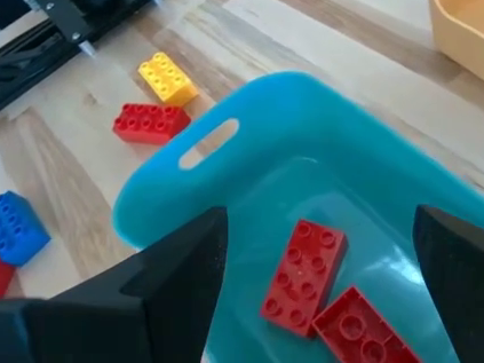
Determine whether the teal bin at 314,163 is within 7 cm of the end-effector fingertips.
No.
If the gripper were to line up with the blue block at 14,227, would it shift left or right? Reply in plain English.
Hmm, left.
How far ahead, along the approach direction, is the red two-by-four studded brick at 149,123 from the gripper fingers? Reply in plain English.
Around 22 cm to go.
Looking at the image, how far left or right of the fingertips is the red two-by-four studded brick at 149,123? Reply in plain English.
13 cm left or so.
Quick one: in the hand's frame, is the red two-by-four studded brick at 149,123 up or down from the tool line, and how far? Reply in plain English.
Shift 3 cm down.
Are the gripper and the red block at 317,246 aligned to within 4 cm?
No.
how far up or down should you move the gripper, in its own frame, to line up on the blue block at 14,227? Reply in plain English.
I'd say 10 cm down.
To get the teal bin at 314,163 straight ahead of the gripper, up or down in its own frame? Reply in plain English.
Move the gripper down.
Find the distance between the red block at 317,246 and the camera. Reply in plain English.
It's 23 cm away.
